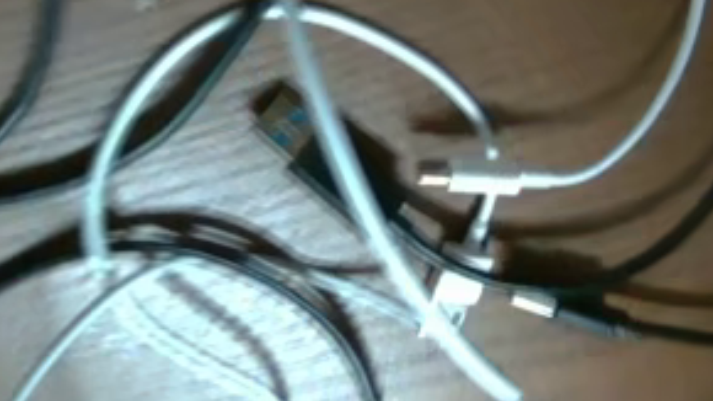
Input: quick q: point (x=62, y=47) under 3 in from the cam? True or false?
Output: False.
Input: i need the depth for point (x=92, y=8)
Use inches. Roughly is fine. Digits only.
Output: 7
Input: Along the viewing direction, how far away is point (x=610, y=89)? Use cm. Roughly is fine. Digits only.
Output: 21
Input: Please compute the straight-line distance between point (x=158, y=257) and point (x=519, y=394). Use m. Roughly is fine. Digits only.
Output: 0.12
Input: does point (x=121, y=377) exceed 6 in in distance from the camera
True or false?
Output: True.
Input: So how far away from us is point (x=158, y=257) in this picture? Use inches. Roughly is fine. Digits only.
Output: 8
